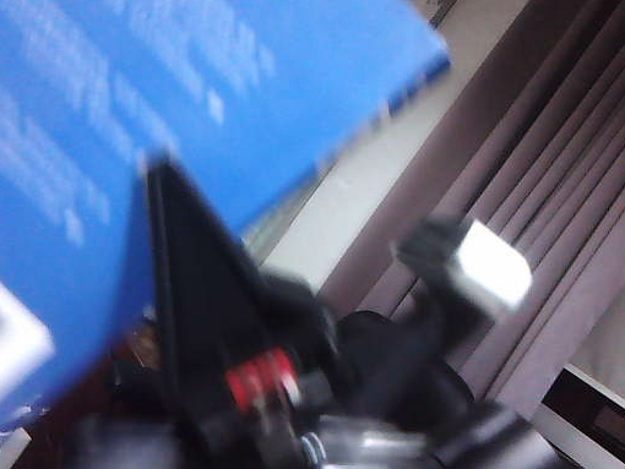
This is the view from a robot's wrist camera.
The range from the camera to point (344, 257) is 160 centimetres.
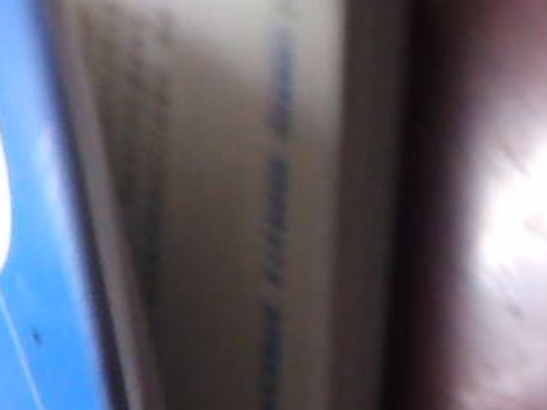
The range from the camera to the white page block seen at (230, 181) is 13 centimetres.
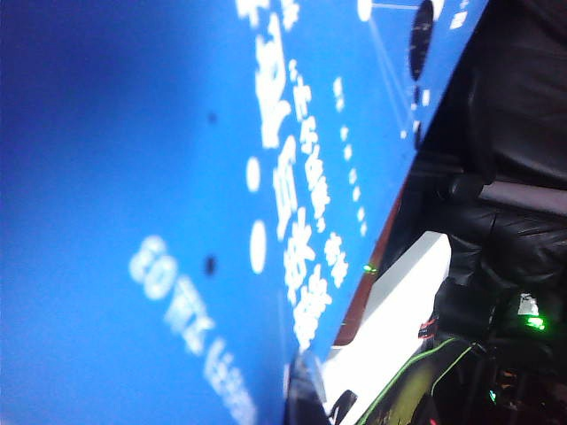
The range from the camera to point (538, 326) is 40 centimetres.
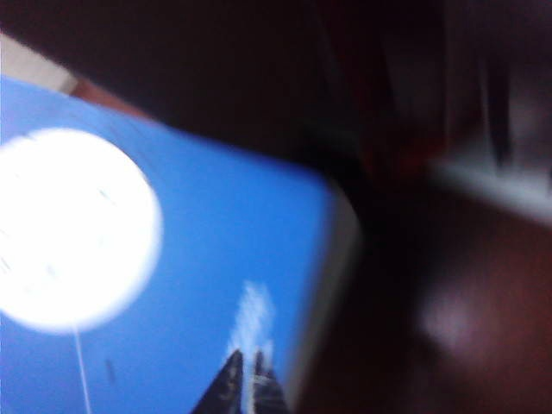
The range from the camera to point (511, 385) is 16 centimetres.
